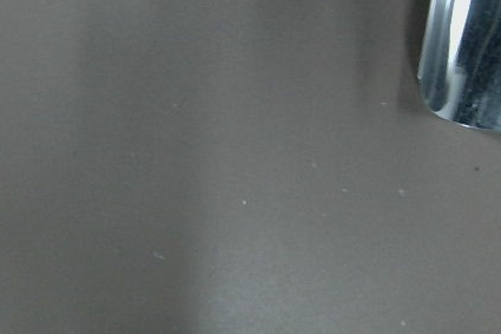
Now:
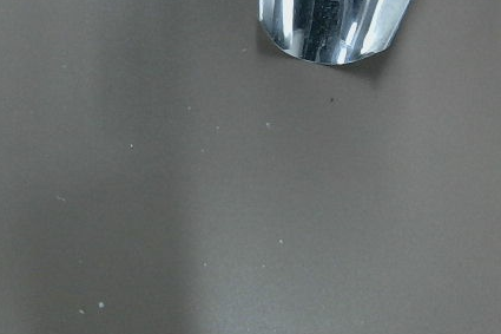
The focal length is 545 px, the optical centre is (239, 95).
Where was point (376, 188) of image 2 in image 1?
out of view
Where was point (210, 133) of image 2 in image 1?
[336, 194]
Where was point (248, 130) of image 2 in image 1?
[379, 194]
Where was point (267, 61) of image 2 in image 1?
[408, 117]
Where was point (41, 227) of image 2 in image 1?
[135, 284]
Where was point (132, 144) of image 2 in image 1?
[246, 199]
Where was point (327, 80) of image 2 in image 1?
[474, 148]
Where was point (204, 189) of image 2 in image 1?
[324, 257]
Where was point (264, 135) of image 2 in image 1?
[398, 201]
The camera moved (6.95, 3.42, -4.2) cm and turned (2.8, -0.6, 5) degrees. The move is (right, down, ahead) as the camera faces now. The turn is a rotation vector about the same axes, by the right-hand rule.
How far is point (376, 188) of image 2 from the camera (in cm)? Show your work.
Match in image 1: out of view, so can't triangulate
Depth by eye ~ 29.9 cm
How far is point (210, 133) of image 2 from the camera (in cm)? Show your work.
Match in image 1: (336, 194)
Lens distortion: small
Corrected for the turn = (336, 194) rotated by (-2.8, 0.6, -5) degrees = (352, 213)
Disparity in x = 352 - 210 = 142 px
Pixels from centre = 352 - 239 = 113 px
Depth = (focal length * move right - pixels from centre * move ahead) / disparity = (545 * 6.95 - 113 * (-4.2)) / 142 = (3787.75 - (-474.6)) / 142 = 4262.35 / 142 = 30.0 cm
